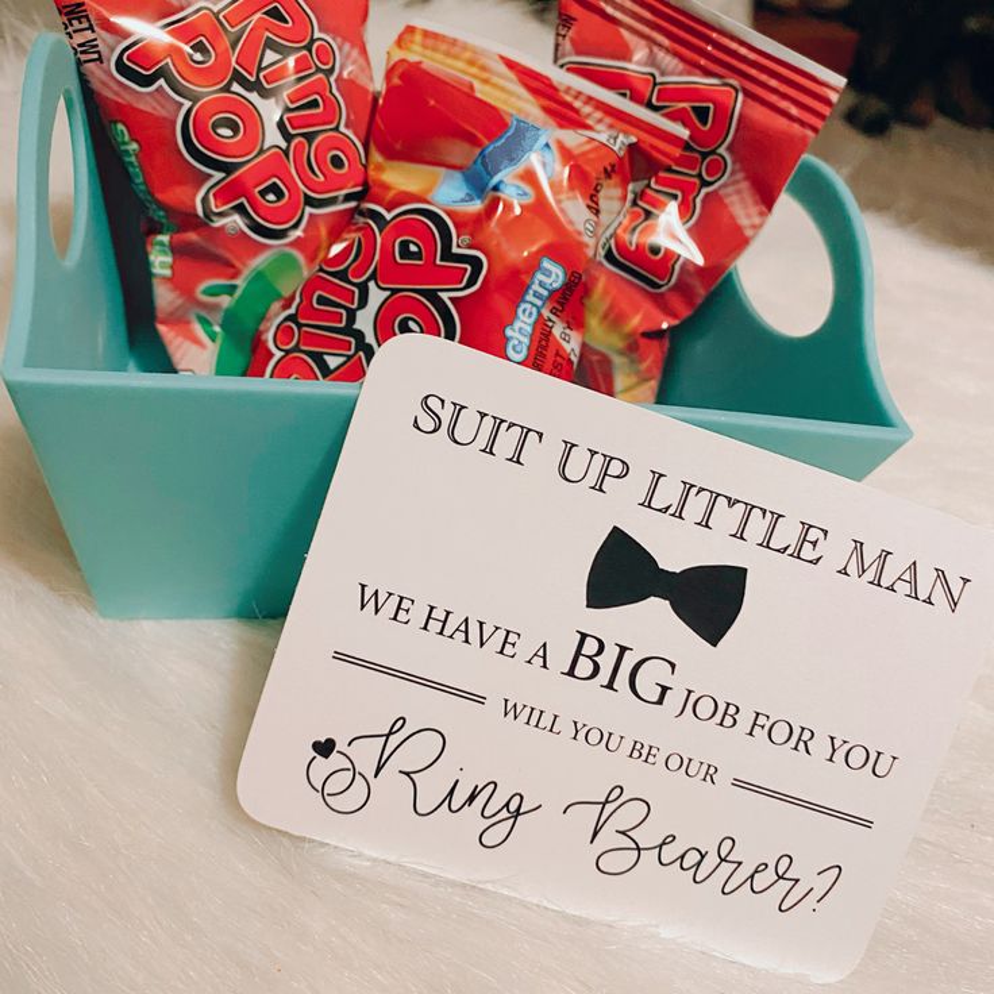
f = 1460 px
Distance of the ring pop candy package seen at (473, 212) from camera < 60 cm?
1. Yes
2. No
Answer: 1
